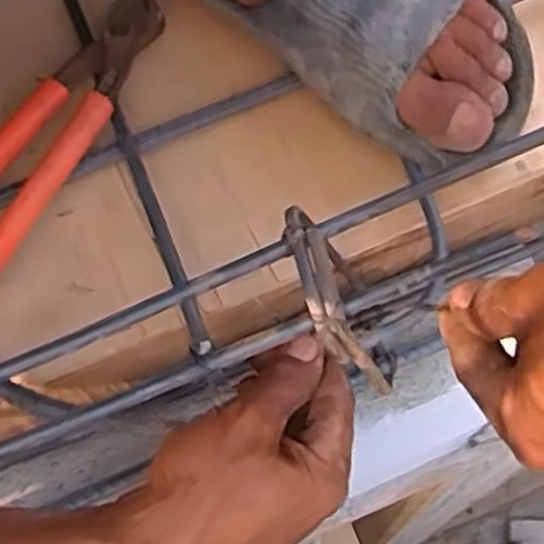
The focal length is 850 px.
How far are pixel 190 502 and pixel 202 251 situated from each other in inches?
6.84

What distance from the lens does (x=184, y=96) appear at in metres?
0.51

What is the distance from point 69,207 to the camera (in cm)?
47.7

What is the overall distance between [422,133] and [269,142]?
0.10 metres

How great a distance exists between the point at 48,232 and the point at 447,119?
22.4 centimetres

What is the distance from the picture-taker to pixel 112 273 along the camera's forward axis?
471 mm

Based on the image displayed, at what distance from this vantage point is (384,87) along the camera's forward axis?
0.42 metres

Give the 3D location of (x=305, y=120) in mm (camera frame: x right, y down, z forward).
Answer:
(19, -88, 492)

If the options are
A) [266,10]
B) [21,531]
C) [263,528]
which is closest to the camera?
[21,531]

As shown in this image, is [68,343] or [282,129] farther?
[282,129]

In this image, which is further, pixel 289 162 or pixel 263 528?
pixel 289 162

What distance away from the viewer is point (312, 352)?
395mm

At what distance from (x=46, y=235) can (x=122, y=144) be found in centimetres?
6.6

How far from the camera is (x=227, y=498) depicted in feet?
1.09

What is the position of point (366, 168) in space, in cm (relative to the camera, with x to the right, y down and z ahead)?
(5.3, -5.8, 48.0)

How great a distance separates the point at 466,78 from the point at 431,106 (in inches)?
1.00

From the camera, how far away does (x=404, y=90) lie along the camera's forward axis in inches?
16.87

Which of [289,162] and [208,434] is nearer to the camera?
[208,434]

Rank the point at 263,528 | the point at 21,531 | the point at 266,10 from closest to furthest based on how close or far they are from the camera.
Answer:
the point at 21,531 < the point at 263,528 < the point at 266,10

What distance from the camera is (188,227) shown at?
0.47 metres

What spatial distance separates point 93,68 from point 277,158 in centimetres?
11.4

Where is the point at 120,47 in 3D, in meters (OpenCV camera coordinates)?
(-0.084, -0.123, 0.471)

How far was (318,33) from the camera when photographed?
1.394 feet
